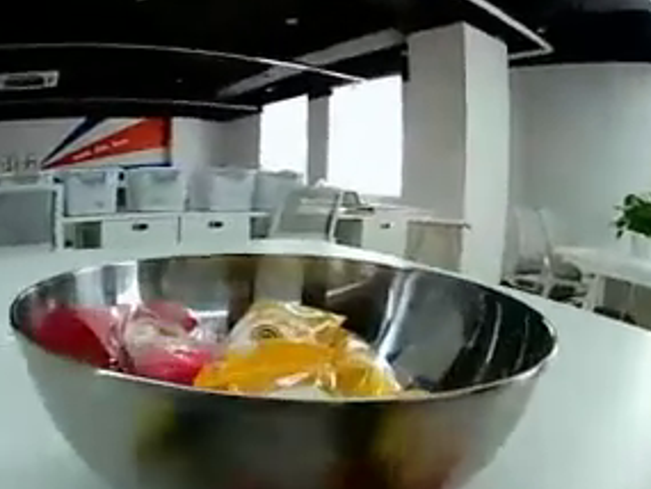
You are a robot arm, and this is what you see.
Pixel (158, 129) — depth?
6461 millimetres.
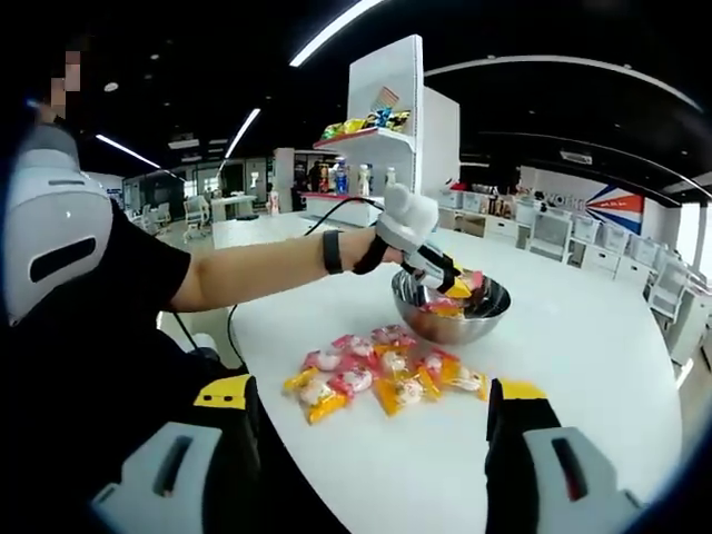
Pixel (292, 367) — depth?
300 millimetres.
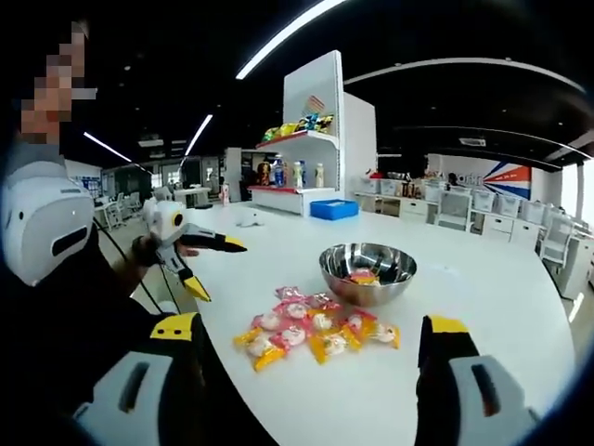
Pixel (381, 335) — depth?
254 millimetres.
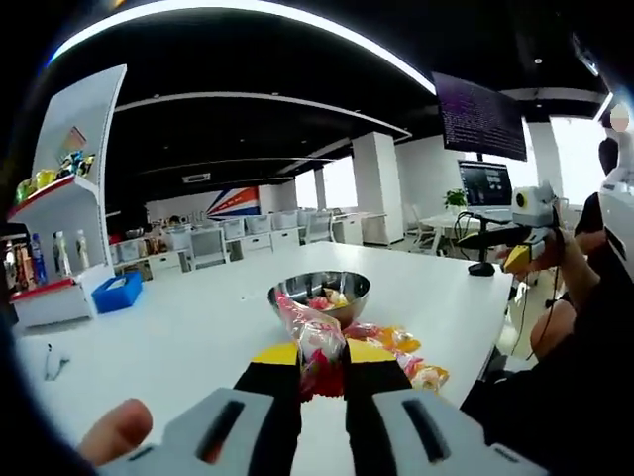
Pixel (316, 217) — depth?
2962 millimetres.
